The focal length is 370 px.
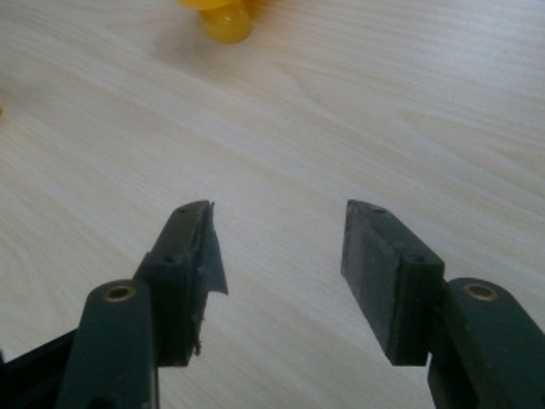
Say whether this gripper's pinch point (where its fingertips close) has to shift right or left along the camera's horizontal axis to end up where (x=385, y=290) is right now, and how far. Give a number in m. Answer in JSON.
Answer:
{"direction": "right", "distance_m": 0.024}

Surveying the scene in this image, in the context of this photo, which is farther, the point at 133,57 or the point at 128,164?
the point at 133,57

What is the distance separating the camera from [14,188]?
0.219 metres

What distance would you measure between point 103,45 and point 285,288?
0.763 feet

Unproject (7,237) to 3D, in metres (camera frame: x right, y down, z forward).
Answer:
(-0.153, 0.019, 0.202)

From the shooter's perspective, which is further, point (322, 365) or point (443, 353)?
point (322, 365)

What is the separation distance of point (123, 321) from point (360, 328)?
0.118 m

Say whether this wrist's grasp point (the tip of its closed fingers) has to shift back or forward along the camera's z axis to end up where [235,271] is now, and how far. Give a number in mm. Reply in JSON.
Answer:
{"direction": "forward", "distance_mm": 63}

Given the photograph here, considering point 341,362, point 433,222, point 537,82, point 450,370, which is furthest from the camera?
point 537,82

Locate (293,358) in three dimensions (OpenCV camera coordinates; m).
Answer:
(0.009, 0.064, 0.155)

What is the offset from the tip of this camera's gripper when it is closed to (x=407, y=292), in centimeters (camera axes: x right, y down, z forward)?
(2.6, 1.1, -3.8)

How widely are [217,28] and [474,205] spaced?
0.614 ft

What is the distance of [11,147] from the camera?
0.236m

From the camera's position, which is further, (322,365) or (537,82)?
(537,82)

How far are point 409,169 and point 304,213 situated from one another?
0.186 ft

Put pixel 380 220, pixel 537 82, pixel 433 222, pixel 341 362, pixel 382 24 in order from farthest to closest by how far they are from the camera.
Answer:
pixel 382 24 > pixel 537 82 > pixel 433 222 > pixel 341 362 > pixel 380 220

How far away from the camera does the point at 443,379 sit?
0.228ft

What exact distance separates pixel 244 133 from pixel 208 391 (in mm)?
134

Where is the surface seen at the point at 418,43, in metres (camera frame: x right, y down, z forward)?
(0.086, -0.096, 0.226)

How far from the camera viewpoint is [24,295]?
0.184 metres

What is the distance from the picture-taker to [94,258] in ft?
0.620

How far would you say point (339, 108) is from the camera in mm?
212

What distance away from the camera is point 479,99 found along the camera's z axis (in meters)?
0.201

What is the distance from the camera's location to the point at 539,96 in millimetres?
197

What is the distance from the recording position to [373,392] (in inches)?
5.73

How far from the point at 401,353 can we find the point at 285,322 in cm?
8.9

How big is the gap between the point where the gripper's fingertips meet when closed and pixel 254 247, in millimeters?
69
